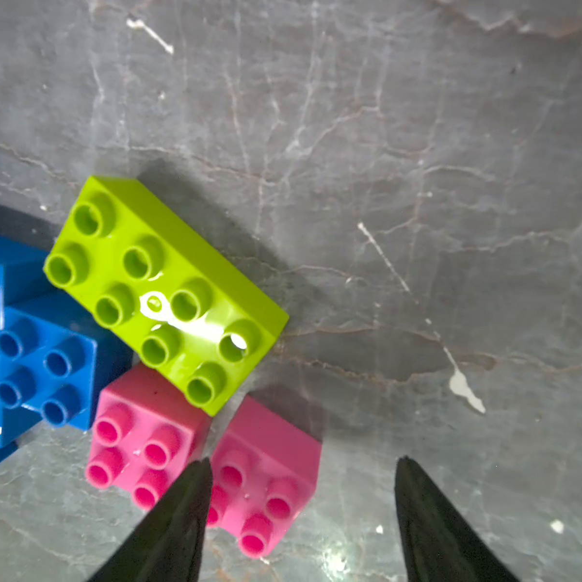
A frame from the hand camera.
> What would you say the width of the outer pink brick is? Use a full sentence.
The real-world width of the outer pink brick is close to 0.031 meters.
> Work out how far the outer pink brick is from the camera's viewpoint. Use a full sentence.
The estimated depth of the outer pink brick from the camera is 0.098 meters.
